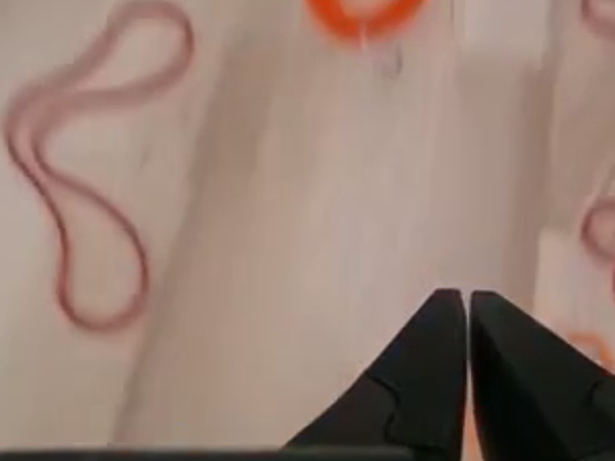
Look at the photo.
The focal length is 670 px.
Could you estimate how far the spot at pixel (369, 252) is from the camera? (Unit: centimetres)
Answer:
The depth is 25.5 cm.
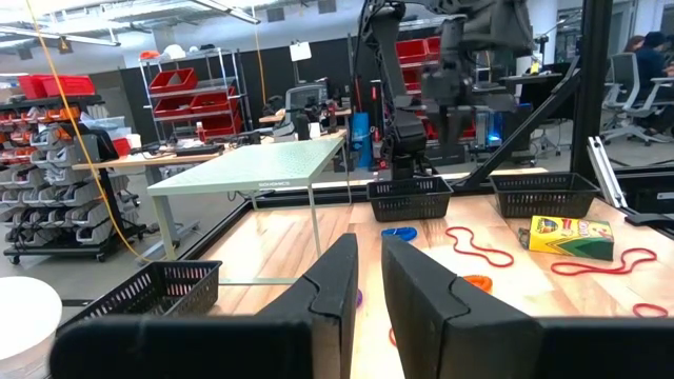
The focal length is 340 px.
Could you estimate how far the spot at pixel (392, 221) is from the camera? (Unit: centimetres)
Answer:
The depth is 64.6 cm.
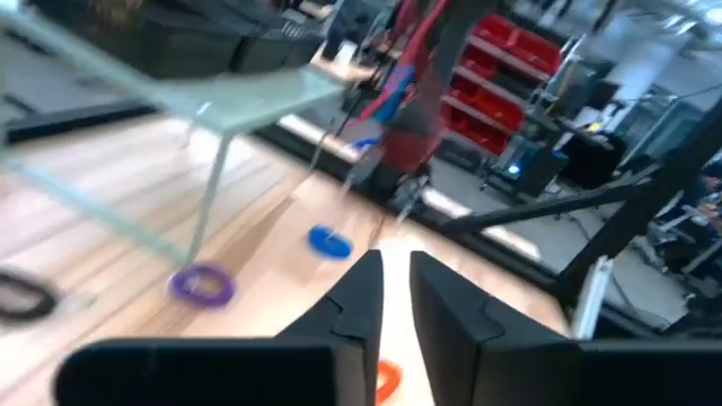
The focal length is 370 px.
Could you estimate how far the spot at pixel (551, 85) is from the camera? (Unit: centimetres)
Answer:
The depth is 361.0 cm.
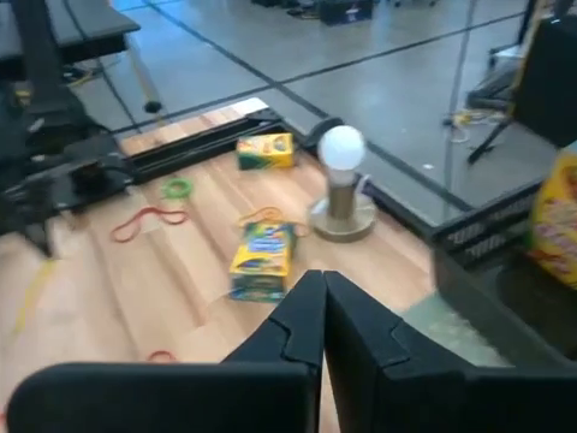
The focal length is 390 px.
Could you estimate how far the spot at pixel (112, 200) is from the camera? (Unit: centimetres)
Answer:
The depth is 66.3 cm.
